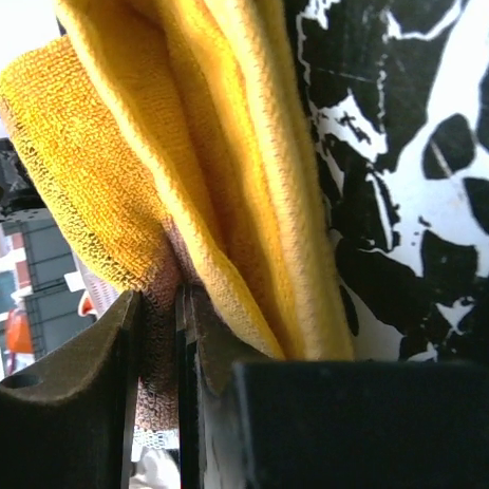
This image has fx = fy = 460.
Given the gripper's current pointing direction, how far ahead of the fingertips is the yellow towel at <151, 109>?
0.5in
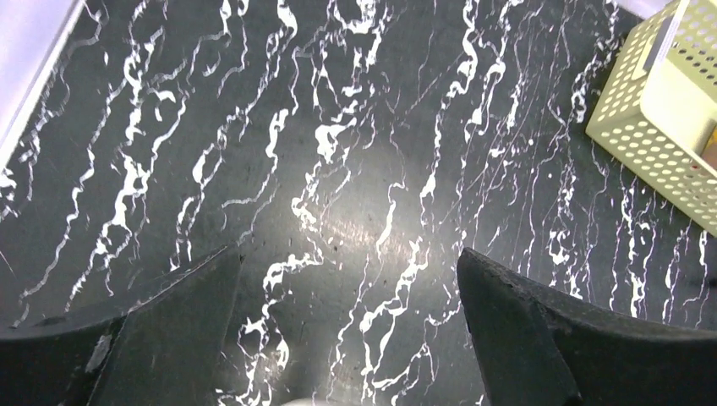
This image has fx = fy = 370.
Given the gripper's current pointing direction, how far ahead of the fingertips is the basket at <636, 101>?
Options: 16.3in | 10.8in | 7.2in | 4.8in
10.8in
